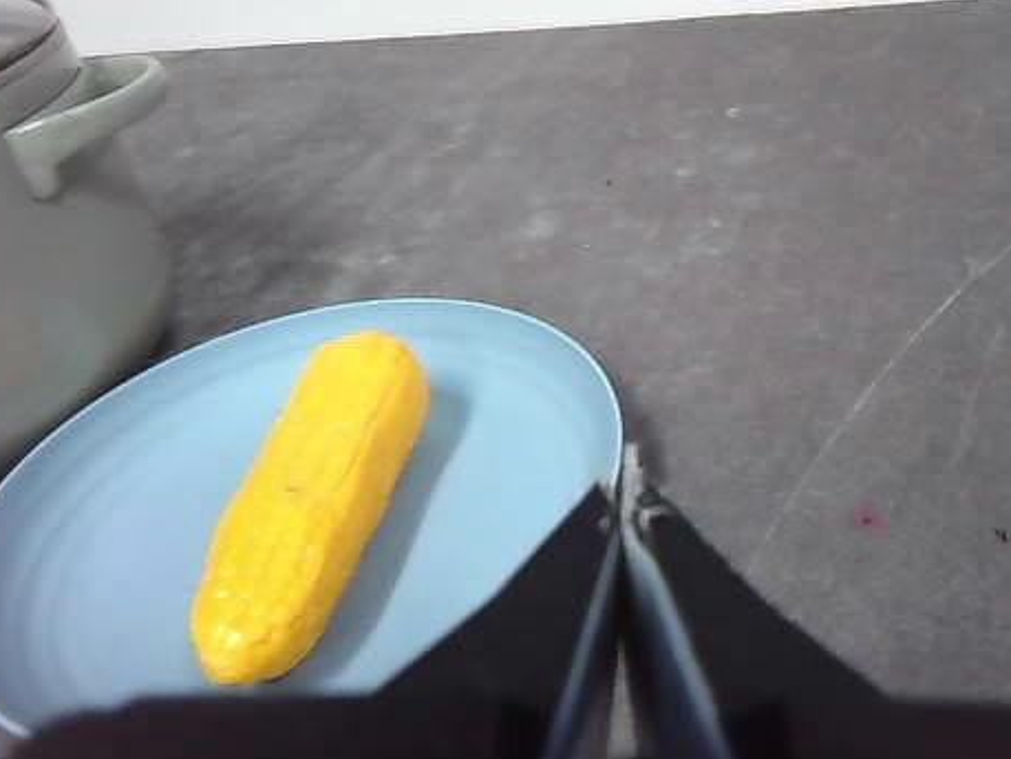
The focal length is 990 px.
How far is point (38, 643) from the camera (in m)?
0.281
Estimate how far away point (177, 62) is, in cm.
82.3
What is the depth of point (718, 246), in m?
0.448
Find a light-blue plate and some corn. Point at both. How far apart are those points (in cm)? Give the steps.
Light-blue plate: pixel (73, 574), depth ≈ 30.6 cm
Corn: pixel (305, 512), depth ≈ 27.2 cm
Offset across the image ≈ 8.5 cm
Depth offset = 30.6 − 27.2 = 3.4 cm
Straight-line distance = √(offset across the image² + depth offset²) = √(8.5² + 3.4²) = 9.2 cm
